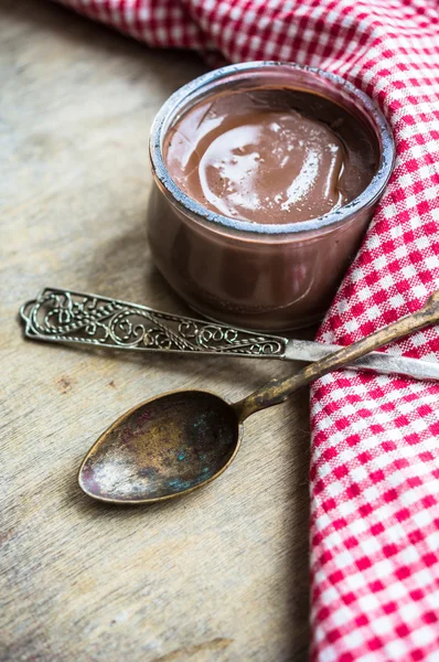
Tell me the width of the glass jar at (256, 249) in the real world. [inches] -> 3.1
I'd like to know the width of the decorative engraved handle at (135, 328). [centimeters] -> 1.3
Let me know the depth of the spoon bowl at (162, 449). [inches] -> 12.2
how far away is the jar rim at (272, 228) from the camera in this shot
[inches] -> 12.0
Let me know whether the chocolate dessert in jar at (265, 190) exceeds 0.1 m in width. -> nope
